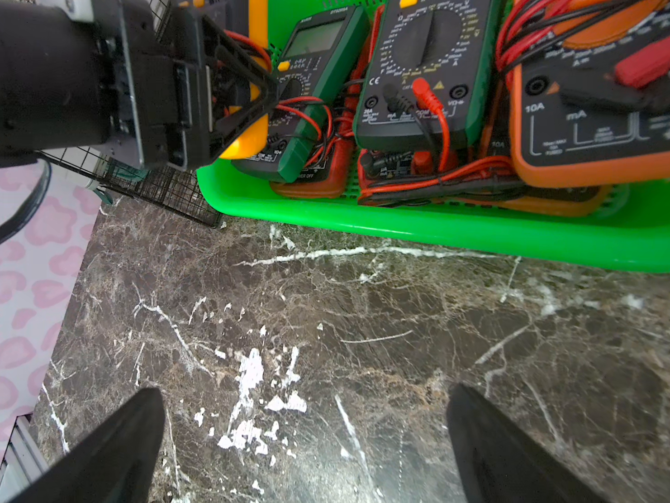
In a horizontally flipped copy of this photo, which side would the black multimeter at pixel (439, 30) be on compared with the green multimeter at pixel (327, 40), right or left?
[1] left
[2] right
[1]
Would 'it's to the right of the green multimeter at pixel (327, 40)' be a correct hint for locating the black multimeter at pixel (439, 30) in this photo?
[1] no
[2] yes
[2]
